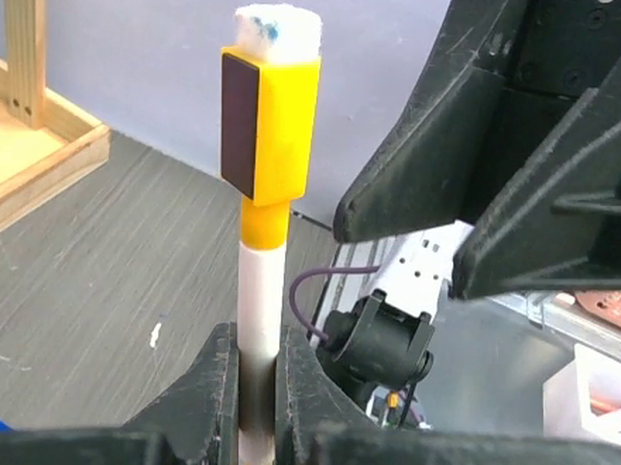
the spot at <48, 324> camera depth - 0.531 m
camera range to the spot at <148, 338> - 0.564 m
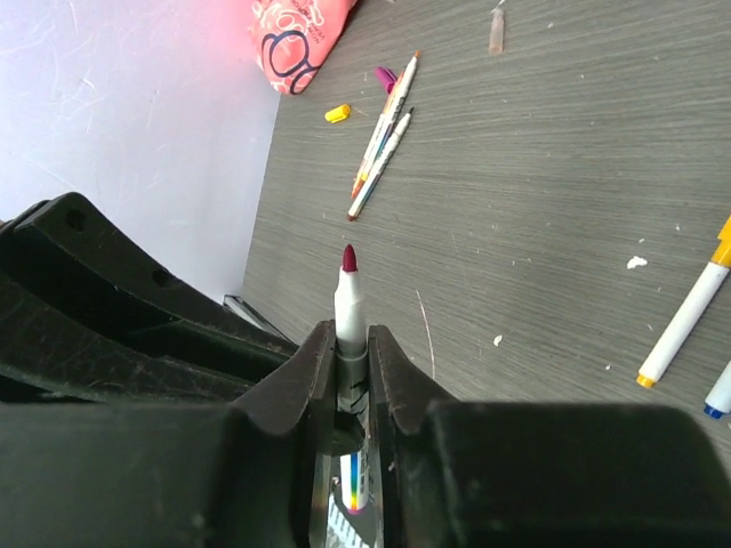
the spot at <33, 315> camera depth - 0.121 m
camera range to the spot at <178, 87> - 0.680 m
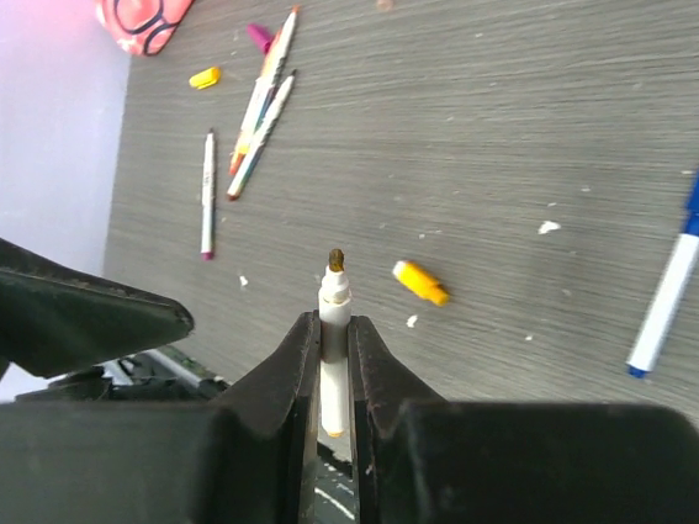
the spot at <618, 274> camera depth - 0.246 m
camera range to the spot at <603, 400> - 0.252 m
